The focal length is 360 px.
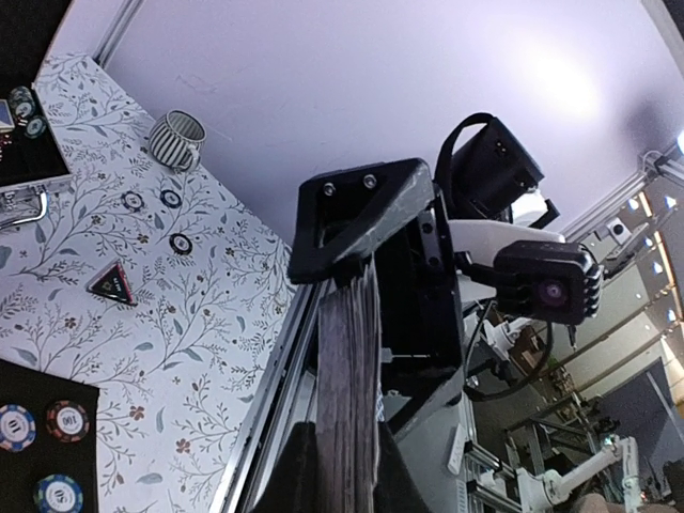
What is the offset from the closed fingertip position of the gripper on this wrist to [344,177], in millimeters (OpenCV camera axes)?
(2, -87, 75)

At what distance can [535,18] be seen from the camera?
1.707 feet

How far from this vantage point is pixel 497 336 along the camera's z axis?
1341 mm

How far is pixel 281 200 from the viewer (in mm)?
774

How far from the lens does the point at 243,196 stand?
2.554ft

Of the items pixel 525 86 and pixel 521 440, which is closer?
pixel 525 86

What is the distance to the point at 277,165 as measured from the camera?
0.738 m

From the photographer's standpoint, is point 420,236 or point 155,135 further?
point 155,135

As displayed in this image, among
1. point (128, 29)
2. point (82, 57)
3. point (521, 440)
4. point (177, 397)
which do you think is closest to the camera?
point (177, 397)

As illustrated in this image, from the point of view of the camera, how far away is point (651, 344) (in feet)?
11.480

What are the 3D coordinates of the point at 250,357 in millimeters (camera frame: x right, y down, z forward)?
(-126, 150, 497)

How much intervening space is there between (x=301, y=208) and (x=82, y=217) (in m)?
0.409

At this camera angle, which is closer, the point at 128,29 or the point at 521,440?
the point at 128,29

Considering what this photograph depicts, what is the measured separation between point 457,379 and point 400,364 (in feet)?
0.119

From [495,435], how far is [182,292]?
10.316 feet

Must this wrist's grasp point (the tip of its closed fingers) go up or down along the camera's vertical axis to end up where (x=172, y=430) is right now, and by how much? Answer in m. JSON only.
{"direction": "down", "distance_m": 0.145}

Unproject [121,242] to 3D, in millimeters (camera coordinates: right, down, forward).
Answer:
(-298, -14, 438)

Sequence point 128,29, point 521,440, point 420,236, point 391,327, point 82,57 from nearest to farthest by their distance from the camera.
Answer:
point 420,236, point 391,327, point 82,57, point 128,29, point 521,440

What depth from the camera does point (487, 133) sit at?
0.221m

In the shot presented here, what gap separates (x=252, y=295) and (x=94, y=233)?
26.9 centimetres

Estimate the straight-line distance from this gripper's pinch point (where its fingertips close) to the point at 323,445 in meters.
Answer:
0.019

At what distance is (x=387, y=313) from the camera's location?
8.40 inches

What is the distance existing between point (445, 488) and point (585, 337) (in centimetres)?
466.8

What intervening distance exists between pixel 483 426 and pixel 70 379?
10.134 ft

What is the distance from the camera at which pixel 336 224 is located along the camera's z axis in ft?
0.578

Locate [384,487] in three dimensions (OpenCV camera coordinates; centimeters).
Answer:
(0.9, 4.6, 6.1)

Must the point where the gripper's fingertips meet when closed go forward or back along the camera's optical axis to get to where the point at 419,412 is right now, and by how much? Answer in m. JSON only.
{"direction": "forward", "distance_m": 0.075}
